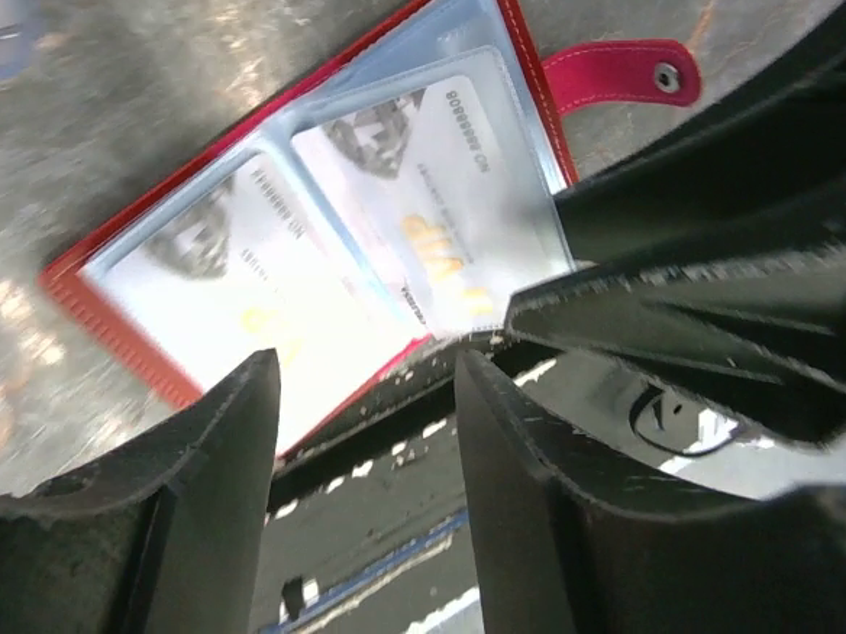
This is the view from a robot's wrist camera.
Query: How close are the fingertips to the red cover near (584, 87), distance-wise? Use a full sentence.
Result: Right now, the red cover near (584, 87) is 127 millimeters from the gripper tips.
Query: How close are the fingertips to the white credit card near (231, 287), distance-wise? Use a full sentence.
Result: Right now, the white credit card near (231, 287) is 56 millimeters from the gripper tips.
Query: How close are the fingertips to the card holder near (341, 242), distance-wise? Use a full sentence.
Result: Right now, the card holder near (341, 242) is 55 millimeters from the gripper tips.
